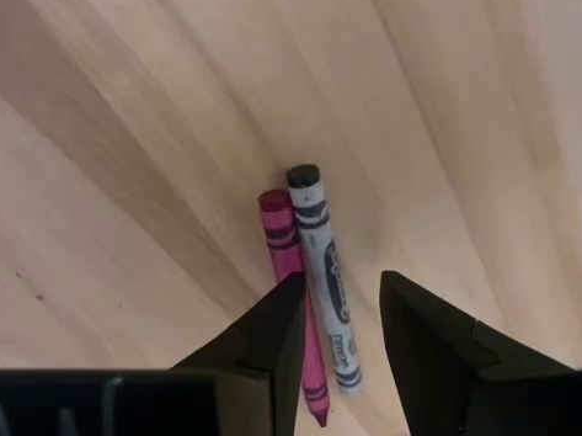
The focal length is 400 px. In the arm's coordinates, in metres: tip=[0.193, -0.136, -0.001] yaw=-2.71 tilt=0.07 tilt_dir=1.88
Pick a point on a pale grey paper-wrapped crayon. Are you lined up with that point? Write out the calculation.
Pale grey paper-wrapped crayon: at (326, 275)
Spot straight below the gripper: (345, 279)
Offset right in the picture ≈ -0.005 m
Offset up in the picture ≈ 0.001 m
Picture right, in the arm's axes = (cos(yaw), sin(yaw)) = (cos(-2.71), sin(-2.71)) = (-0.908, -0.418)
Picture up, in the arm's axes = (-sin(yaw), cos(yaw)) = (0.418, -0.908)
Move = offset right · picture right + offset up · picture up = -0.005 · (-0.908, -0.418) + 0.001 · (0.418, -0.908) = (0.005, 0.001) m
New position = tip + move = (0.193, -0.136) + (0.005, 0.001) = (0.198, -0.135) m
Distance to move = √(0.005² + 0.001²) = 0.005 m
Lined up (within 0.02 m)? 0.005 < 0.02, so yes
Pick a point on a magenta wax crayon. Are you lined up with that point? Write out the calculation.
Magenta wax crayon: at (284, 254)
Spot straight below the gripper: (345, 279)
Offset right in the picture ≈ -0.017 m
Offset up in the picture ≈ 0.009 m
Picture right, in the arm's axes = (cos(yaw), sin(yaw)) = (cos(-2.71), sin(-2.71)) = (-0.908, -0.418)
Picture up, in the arm's axes = (-sin(yaw), cos(yaw)) = (0.418, -0.908)
Move = offset right · picture right + offset up · picture up = -0.017 · (-0.908, -0.418) + 0.009 · (0.418, -0.908) = (0.019, -0.001) m
New position = tip + move = (0.193, -0.136) + (0.019, -0.001) = (0.212, -0.137) m
Distance to move = √(0.019² + (-0.001)²) = 0.019 m
Lined up (within 0.02 m)? 0.019 < 0.02, so yes
